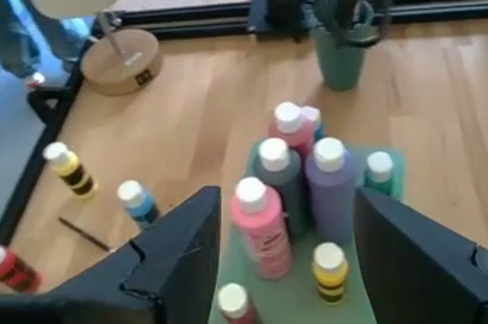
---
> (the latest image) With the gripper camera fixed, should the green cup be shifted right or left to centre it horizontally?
left
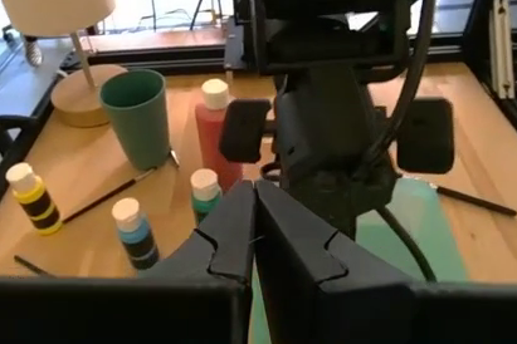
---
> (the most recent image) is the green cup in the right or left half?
left
